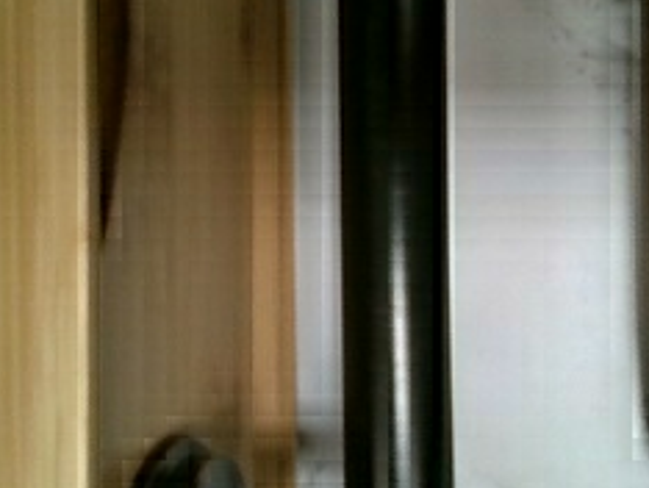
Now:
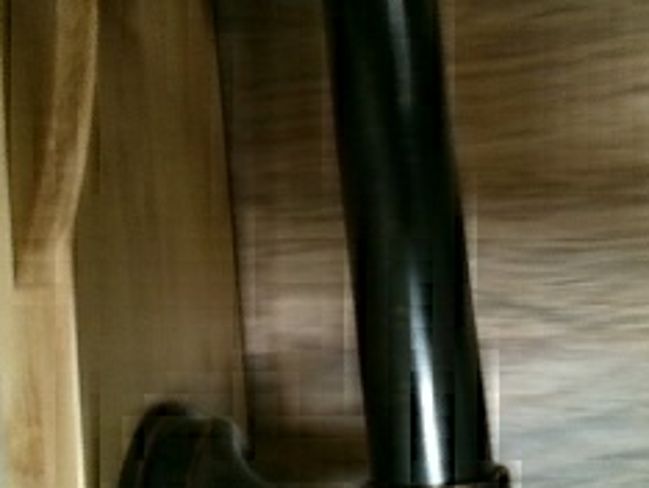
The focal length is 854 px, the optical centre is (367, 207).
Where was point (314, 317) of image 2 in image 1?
out of view
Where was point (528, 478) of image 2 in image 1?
out of view
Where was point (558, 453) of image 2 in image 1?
out of view
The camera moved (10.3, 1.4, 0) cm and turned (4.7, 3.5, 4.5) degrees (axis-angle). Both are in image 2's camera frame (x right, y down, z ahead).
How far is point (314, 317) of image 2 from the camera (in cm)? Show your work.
Same point in image 1: out of view, so can't triangulate
Estimated depth ~ 21.9 cm
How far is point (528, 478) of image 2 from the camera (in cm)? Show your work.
Same point in image 1: out of view, so can't triangulate
Estimated depth ~ 20.8 cm
